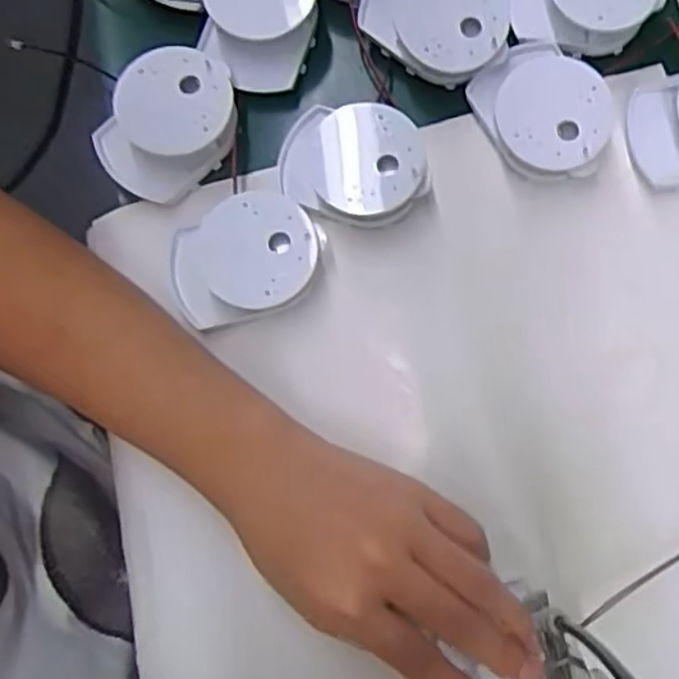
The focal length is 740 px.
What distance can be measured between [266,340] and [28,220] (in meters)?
0.138

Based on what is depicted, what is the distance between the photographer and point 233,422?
1.170 ft

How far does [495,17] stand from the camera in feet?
1.330

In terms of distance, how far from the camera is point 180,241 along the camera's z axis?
430 mm

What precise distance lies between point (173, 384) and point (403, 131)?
0.179m

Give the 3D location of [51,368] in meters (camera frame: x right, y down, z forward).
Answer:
(-0.139, 0.014, 0.379)

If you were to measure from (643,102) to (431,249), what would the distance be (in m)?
0.148

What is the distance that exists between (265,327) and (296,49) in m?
0.160

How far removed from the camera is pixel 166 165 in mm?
430

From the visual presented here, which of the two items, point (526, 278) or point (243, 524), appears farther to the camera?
point (526, 278)

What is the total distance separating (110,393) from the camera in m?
0.375

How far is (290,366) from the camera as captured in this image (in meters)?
0.421

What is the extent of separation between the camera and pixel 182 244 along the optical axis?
1.407 ft

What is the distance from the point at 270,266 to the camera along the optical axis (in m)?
0.397

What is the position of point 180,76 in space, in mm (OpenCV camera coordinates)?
(-86, -146, 422)

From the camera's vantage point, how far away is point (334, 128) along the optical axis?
0.409 metres

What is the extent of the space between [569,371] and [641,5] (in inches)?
8.31

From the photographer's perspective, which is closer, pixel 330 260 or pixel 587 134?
pixel 587 134

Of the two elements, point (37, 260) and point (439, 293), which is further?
point (439, 293)

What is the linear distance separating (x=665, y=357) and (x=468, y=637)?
0.612ft

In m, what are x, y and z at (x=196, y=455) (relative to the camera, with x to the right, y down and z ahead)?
(-0.068, 0.056, 0.368)
